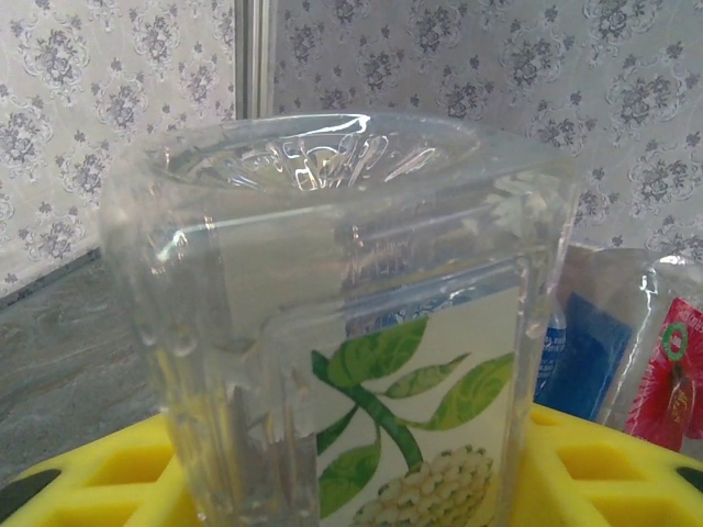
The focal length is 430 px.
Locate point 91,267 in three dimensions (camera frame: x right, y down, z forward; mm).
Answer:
(-324, 4, 522)

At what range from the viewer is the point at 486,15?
0.445m

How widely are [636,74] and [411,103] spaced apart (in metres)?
0.239

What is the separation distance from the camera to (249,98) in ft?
2.106

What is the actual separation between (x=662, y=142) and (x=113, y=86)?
578 millimetres

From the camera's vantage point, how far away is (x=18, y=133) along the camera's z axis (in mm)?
412

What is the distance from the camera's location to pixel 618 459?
0.068 metres

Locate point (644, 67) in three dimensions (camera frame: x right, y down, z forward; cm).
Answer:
(26.9, -18.4, 39.9)

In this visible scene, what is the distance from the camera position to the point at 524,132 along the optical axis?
1.586 ft

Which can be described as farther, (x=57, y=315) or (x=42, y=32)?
(x=57, y=315)

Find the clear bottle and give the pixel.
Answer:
(342, 309)

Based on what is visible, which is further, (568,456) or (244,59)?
(244,59)

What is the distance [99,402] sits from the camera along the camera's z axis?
0.403m

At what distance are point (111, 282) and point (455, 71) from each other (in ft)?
1.547

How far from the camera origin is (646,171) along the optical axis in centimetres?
43.9

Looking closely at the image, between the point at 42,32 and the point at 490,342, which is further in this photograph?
the point at 42,32

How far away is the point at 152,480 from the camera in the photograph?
0.067 metres

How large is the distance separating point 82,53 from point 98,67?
0.066ft
